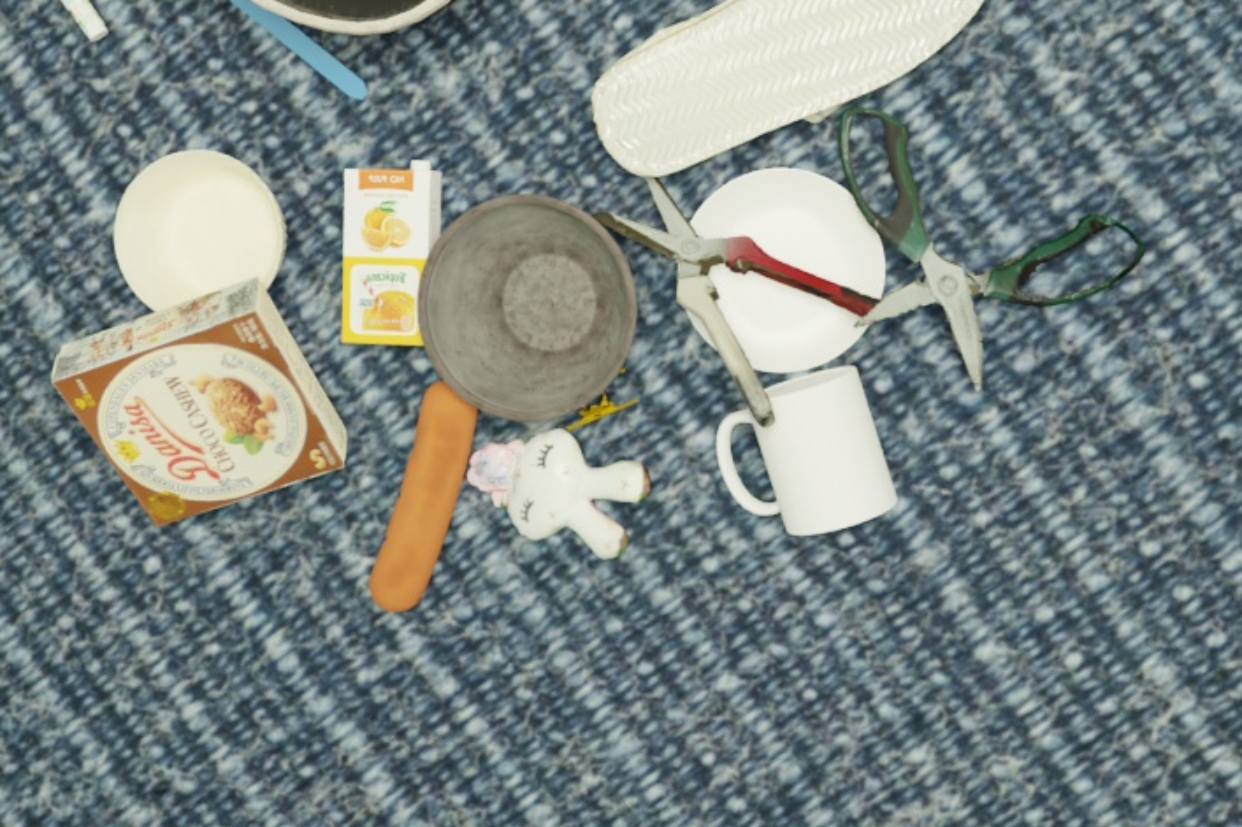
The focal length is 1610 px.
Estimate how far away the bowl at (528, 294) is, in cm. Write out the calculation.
Edges: (525, 194), (525, 424)
True size parallel to the image plane: about 15.1 cm
Size in pixels = 424 - 194 = 230 px
Depth = focal length * true size / size in pixels = 1610 * 15.1 / 230 = 105.7 cm
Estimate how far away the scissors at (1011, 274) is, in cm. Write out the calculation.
Edges: (837, 124), (1139, 263)
True size parallel to the image plane: about 21.3 cm
Size in pixels = sqrt((1139 - 837)^2 + (263 - 124)^2) = 332 px
Depth = focal length * true size / size in pixels = 1610 * 21.3 / 332 = 103.3 cm
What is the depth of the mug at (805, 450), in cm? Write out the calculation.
Edges: (724, 484), (878, 435)
True size parallel to the image plane: about 10.5 cm
Size in pixels = sqrt((878 - 724)^2 + (484 - 435)^2) = 162 px
Depth = focal length * true size / size in pixels = 1610 * 10.5 / 162 = 104.4 cm
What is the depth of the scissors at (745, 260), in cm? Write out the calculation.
Edges: (594, 213), (875, 303)
True size parallel to the image plane: about 18.8 cm
Size in pixels = sqrt((875 - 594)^2 + (303 - 213)^2) = 295 px
Depth = focal length * true size / size in pixels = 1610 * 18.8 / 295 = 102.6 cm
